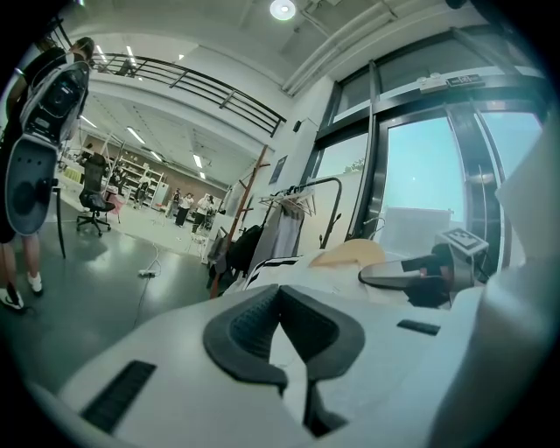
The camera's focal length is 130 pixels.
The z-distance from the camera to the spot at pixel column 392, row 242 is 73 cm.
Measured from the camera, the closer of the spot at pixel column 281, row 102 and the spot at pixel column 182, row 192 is the spot at pixel column 281, row 102.
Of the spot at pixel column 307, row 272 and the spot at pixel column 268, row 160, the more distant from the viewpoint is the spot at pixel column 268, row 160.
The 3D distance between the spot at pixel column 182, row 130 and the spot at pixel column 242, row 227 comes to 317 cm.
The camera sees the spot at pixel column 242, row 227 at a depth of 249 cm.
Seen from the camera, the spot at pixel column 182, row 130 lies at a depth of 264 cm.
